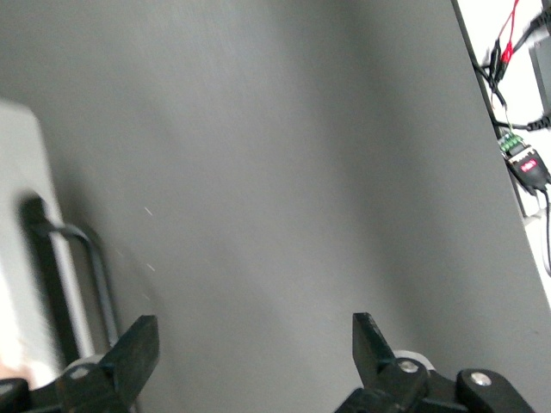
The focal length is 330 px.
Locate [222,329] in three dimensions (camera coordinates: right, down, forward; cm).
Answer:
(-6.5, 14.1, 39.2)

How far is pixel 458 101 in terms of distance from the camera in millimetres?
406

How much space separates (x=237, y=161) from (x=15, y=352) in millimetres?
246

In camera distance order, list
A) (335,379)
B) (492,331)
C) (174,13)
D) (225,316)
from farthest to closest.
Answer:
1. (492,331)
2. (335,379)
3. (225,316)
4. (174,13)

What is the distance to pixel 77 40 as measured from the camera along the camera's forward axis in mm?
321

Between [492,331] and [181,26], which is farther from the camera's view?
[492,331]

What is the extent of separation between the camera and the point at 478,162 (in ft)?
1.391

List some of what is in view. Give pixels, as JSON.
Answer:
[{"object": "handle", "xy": [102, 288]}]

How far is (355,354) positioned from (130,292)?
0.296m

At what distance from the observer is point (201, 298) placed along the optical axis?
0.381 m

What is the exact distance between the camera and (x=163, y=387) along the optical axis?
388 millimetres

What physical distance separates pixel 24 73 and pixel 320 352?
44.1 centimetres

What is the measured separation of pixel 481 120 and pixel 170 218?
397 millimetres

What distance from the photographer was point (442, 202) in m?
0.424

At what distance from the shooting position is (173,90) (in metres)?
0.344

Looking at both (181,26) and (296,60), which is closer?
(181,26)

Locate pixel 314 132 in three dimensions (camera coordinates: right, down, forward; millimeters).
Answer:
(41, -89, 378)

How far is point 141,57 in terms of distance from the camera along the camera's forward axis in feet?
1.093
